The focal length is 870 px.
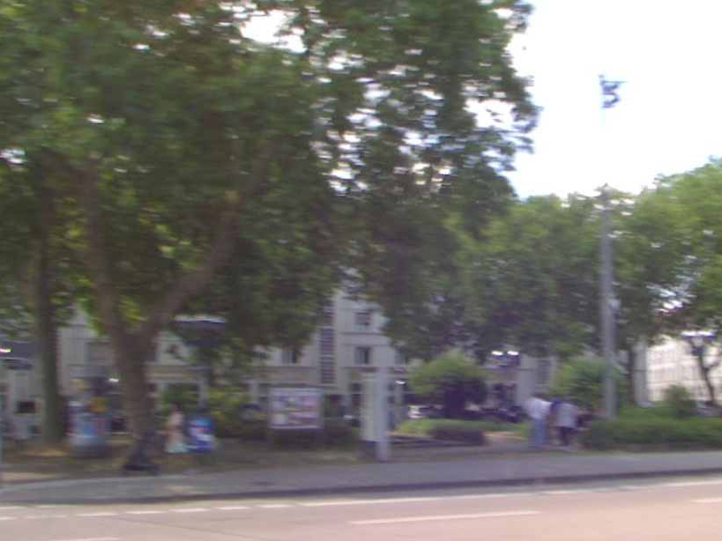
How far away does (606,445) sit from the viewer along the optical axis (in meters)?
25.9

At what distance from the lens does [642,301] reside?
66.4 metres

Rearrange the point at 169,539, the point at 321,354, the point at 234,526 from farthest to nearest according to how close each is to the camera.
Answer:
the point at 321,354 > the point at 234,526 > the point at 169,539

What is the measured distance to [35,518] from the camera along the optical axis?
41.1 feet

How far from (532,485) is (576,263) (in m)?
41.1

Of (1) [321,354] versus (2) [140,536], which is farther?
(1) [321,354]

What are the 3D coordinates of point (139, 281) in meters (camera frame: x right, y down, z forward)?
(-8.62, 0.51, 36.12)

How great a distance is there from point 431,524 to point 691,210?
55717 mm

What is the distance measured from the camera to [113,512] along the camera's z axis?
13.4 metres

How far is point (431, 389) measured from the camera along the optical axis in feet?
136

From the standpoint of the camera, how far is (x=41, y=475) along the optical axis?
20.4 m

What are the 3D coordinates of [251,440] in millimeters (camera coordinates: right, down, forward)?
(-3853, 5853, 31195)

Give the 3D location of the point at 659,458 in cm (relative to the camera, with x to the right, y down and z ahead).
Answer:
(795, 475, 2188)

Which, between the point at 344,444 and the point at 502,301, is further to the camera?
the point at 502,301

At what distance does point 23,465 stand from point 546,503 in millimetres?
15750

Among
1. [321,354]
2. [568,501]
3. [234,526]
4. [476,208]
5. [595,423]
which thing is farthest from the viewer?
[321,354]

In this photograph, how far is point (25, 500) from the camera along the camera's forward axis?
617 inches

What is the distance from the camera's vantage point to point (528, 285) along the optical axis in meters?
56.5

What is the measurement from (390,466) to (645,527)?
1061 cm

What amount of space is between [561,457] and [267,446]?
10132 millimetres

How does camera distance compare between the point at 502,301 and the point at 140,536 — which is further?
the point at 502,301

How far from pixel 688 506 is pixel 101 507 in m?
9.30

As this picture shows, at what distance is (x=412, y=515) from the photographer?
1209cm
